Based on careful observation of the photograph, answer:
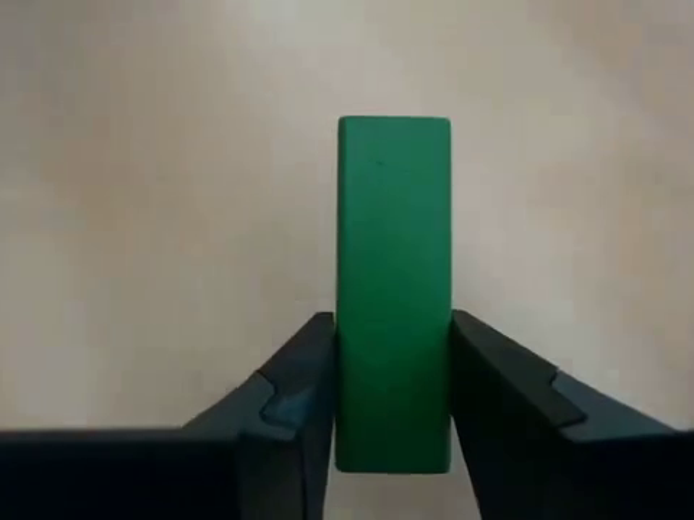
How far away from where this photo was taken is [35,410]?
168mm

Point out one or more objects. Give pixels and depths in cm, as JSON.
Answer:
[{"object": "long green block", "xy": [393, 230], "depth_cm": 9.5}]

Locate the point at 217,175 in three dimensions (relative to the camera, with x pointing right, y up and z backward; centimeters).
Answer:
(-5.0, 3.3, -17.9)

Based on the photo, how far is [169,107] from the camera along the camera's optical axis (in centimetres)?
19.0

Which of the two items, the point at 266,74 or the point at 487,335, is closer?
the point at 487,335

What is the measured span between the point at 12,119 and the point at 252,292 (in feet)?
0.464

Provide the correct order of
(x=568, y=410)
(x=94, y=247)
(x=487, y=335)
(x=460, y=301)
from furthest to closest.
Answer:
(x=94, y=247)
(x=460, y=301)
(x=487, y=335)
(x=568, y=410)

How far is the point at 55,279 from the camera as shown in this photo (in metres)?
0.180

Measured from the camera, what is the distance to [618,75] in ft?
0.531

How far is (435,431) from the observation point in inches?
3.61

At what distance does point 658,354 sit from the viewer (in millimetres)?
140

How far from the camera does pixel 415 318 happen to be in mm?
93

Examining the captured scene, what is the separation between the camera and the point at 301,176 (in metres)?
0.173

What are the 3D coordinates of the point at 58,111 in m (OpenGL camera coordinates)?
(-0.125, 0.064, -0.199)

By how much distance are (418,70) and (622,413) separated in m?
0.146

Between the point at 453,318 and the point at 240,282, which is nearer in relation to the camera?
the point at 453,318

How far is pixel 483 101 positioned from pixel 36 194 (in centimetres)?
18.2

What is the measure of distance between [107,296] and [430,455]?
13.7 cm
